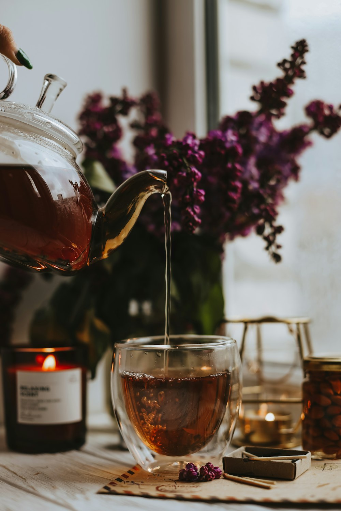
how far away is the matchstick at column 278, row 458 from the camera in this shot
(in centimetres) Round it.
55 cm
Could you check if the tealight candle at column 266, row 427 is closer to the camera than 28 cm? Return a boolean.
False
Between the brass tealight holder at column 270, row 382 and the double-walled glass cup at column 177, row 398, what's closest to the camera?
The double-walled glass cup
How far does the camera sit from the teapot spout at column 123, row 211 in centimetres? Round it.
59 cm
